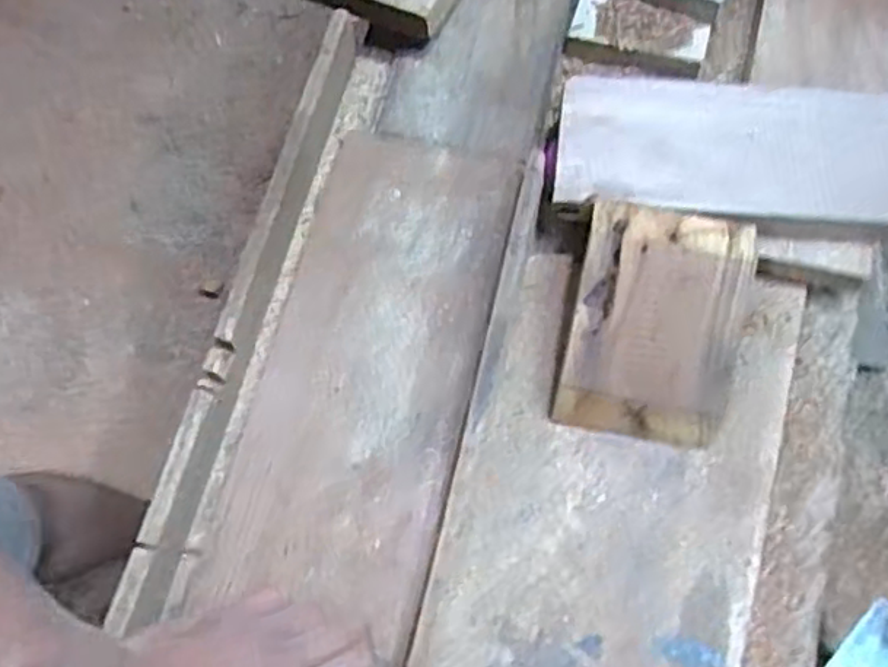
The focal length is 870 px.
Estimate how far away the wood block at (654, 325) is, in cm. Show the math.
Endpoints: (678, 213), (633, 436)
Real size ≈ 14.7 cm
Apparent size = √((678 − 633)² + (436 − 213)²) = 227 px
Distance from the camera = focal length × real size ÷ apparent size = 870 × 14.7 ÷ 227 = 56.3 cm
